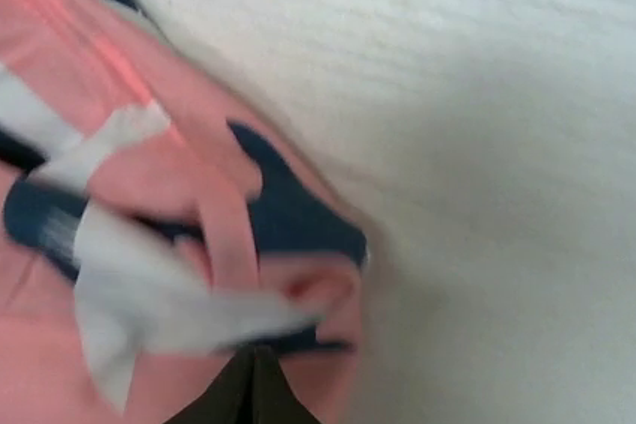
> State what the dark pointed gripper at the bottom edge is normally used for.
It is normally used for grasping and holding objects.
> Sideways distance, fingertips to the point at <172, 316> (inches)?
left 0.7 inches
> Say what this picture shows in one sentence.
A blurry close-up shows a crumpled pink fabric item with dark blue and white patches lying on a pale surface.
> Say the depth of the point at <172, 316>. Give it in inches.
~5.5 inches
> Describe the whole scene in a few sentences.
A pink piece of fabric with dark navy and white patterning lies bunched up on the left side of the view. The right side is a plain, pale surface with faint streaks and soft shadow. A dark, pointed shape, probably part of the gripper, pokes in at the bottom edge.
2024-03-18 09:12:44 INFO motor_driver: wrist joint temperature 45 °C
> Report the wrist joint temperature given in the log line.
45 °C
